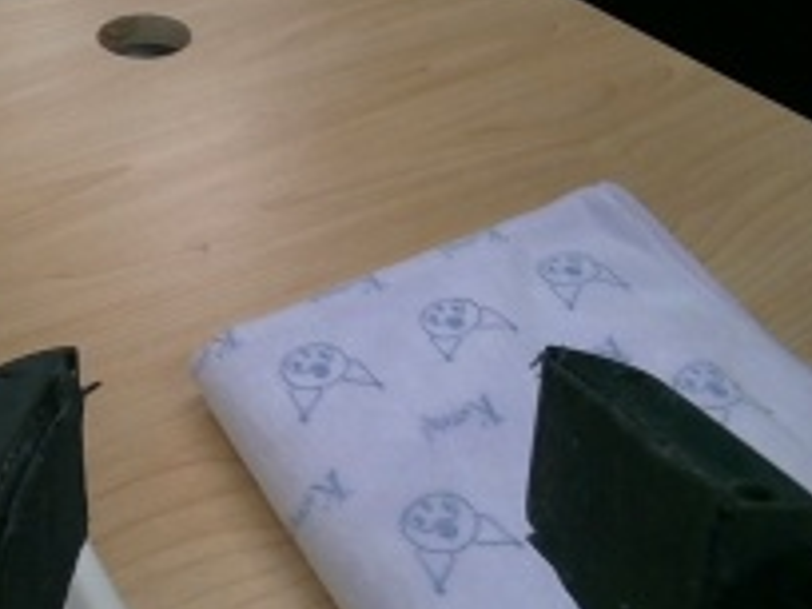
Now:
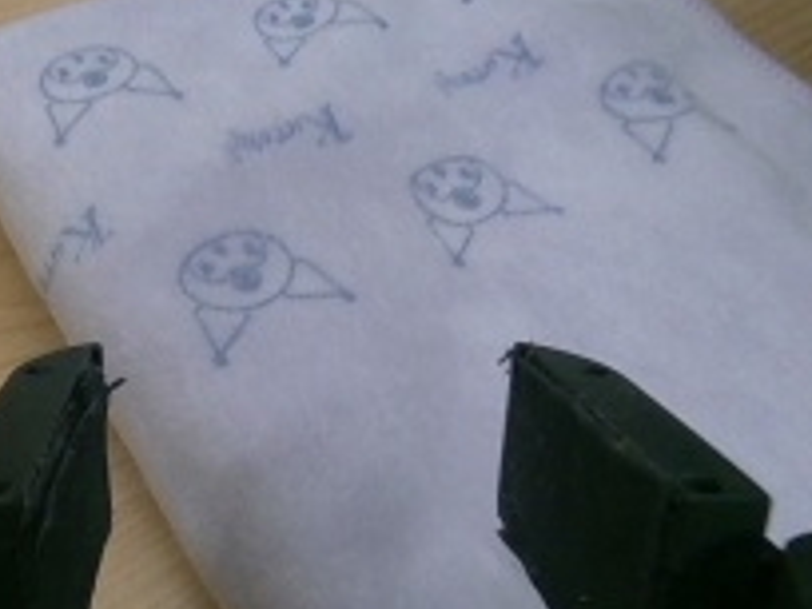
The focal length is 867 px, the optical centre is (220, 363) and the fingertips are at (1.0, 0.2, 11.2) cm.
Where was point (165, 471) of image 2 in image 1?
out of view
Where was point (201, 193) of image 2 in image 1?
[408, 462]
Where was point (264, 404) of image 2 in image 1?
out of view
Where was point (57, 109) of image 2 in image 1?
[298, 394]
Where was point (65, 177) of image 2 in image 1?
[311, 447]
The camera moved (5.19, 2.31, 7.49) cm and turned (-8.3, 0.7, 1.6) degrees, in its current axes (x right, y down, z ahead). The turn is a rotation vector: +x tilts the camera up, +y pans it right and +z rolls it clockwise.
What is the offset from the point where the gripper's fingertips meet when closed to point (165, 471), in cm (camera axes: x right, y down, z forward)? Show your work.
Match in image 1: out of view, so can't triangulate
Estimated depth ≈ 14.2 cm
Right of the camera = (x - centre x) * depth / focal length = (165 - 220) * 14.2 / 867 = -0.9 cm
Down from the camera = (y - centre y) * depth / focal length = (471 - 363) * 14.2 / 867 = 1.8 cm
Offset = (right, down, depth) - fingertips = (-0.9, 1.8, 14.2) - (1.0, 0.2, 11.2) = (-1.9, 1.6, 3.0) cm
Between the fingers? no
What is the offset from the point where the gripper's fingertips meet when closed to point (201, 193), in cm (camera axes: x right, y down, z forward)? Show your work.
Match in image 1: (408, 462)
Lens distortion: small
Without the rotation = (408, 462) rotated by (8.3, -0.7, -1.6) degrees = (397, 331)
Shift in x = 397 - 201 = 196 px
Pixels from centre = 397 - 220 = 177 px
Depth = (focal length * move right - pixels from centre * move ahead) / shift = (867 * 5.19 - 177 * 7.49) / 196 = (4499.73 - 1325.73) / 196 = 3174 / 196 = 16.2 cm
Right of the camera = (x - centre x) * depth / focal length = (201 - 220) * 16.2 / 867 = -0.4 cm
Down from the camera = (y - centre y) * depth / focal length = (193 - 363) * 16.2 / 867 = -3.2 cm
Offset = (right, down, depth) - fingertips = (-0.4, -3.2, 16.2) - (1.0, 0.2, 11.2) = (-1.4, -3.4, 5.0) cm
Between the fingers? no
